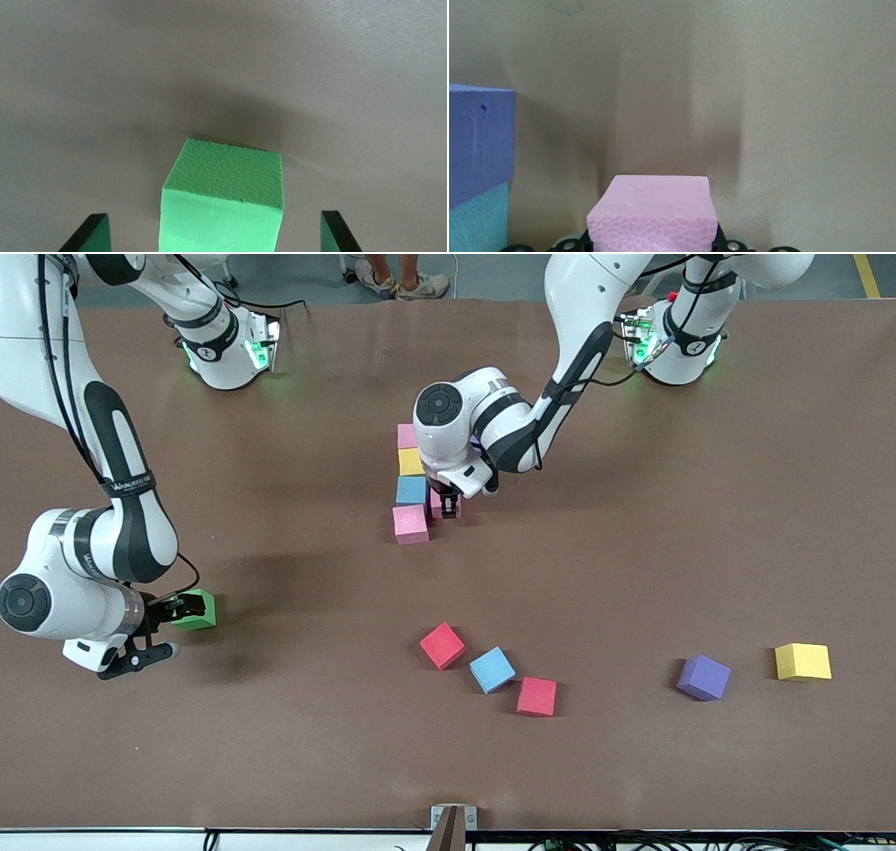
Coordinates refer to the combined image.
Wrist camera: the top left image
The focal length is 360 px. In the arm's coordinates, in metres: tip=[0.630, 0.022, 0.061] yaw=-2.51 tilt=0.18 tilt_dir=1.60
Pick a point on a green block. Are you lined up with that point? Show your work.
Green block: at (219, 230)
Going straight down, the gripper lands at: (219, 203)
Gap right in the image: about -0.001 m
Gap up in the image: about -0.015 m
Image right, in the arm's axes = (cos(yaw), sin(yaw)) = (cos(-2.51), sin(-2.51)) = (-0.807, -0.590)
Image up, in the arm's axes = (-sin(yaw), cos(yaw)) = (0.590, -0.807)
Move = gap right * image right + gap up * image up = -0.001 * (-0.807, -0.590) + (-0.015) * (0.590, -0.807) = (-0.008, 0.013) m
Target = tip + move = (0.630, 0.022) + (-0.008, 0.013) = (0.622, 0.035) m
Length of the move = sqrt((-0.008)^2 + 0.013^2) = 0.015 m
Lined up (within 0.02 m)? 0.015 < 0.02, so yes
